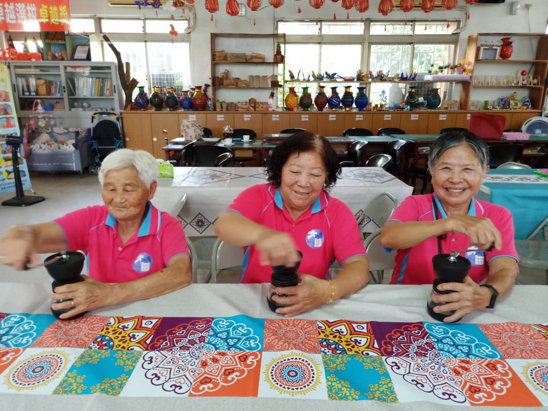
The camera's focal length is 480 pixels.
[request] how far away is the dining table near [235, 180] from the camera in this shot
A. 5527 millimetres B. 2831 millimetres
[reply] B
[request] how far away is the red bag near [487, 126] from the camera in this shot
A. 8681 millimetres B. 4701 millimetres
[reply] B
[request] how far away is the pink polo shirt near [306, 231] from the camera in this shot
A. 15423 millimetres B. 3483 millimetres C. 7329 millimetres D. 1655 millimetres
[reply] D
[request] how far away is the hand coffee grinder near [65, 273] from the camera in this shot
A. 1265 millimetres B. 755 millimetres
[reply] A
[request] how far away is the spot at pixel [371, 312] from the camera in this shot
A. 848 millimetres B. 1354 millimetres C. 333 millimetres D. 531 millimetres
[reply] B
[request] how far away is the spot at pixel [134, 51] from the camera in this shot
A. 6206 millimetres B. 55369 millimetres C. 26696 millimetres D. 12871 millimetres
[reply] A
